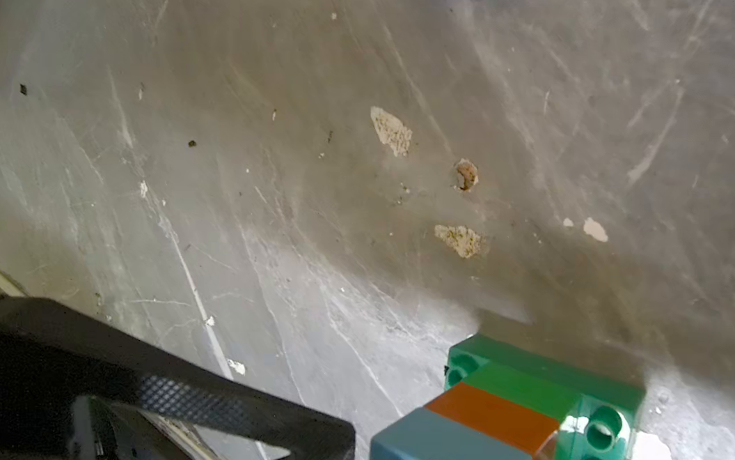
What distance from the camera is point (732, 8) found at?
11.4cm

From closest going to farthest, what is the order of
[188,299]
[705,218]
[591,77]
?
[705,218] → [591,77] → [188,299]

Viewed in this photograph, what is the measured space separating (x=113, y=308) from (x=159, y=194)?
0.304 feet

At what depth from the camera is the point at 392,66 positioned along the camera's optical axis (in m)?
0.188

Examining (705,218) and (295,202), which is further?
(295,202)

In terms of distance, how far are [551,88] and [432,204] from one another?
0.057m

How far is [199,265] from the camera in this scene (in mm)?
277

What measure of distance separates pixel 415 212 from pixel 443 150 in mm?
24

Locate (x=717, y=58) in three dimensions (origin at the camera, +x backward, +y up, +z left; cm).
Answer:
(-11.6, 4.4, -9.5)

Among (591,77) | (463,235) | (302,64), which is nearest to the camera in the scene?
(591,77)

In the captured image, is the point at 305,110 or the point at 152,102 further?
the point at 152,102

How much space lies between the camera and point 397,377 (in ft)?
0.636

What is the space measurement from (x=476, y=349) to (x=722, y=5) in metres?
0.118

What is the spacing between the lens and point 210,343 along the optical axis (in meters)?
0.277

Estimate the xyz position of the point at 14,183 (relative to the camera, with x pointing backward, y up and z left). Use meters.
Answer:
(-0.412, 0.026, 0.243)

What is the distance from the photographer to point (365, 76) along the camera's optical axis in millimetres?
196

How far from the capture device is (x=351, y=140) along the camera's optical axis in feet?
0.665

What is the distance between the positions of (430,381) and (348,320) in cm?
4.7

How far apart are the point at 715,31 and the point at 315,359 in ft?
0.630

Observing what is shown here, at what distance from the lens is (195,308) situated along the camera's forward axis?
28.3 centimetres

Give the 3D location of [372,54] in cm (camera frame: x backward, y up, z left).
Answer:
(-19.4, 6.1, -0.4)

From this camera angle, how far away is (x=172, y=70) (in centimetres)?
27.6
